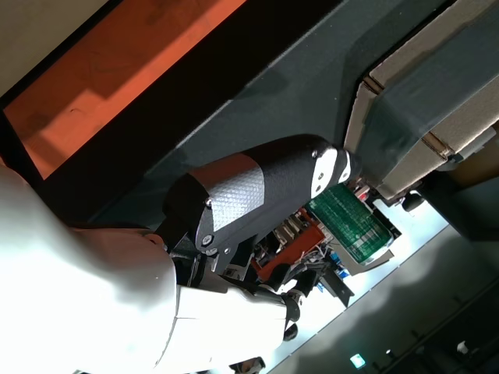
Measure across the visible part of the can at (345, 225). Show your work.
Actual size ≈ 5.1 cm
Opposite edges: (334, 236), (366, 207)
Size in the image = √((366 − 334)² + (236 − 207)²) = 43 px
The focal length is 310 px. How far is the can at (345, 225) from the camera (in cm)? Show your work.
Depth = focal length × actual size ÷ size in the image = 310 × 5.1 ÷ 43 = 36.8 cm
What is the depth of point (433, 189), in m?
5.355
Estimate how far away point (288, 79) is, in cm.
18.3
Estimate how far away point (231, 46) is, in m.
0.166
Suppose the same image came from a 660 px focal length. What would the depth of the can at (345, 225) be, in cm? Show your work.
Depth = focal length × actual size ÷ size in the image = 660 × 5.1 ÷ 43 = 78.3 cm
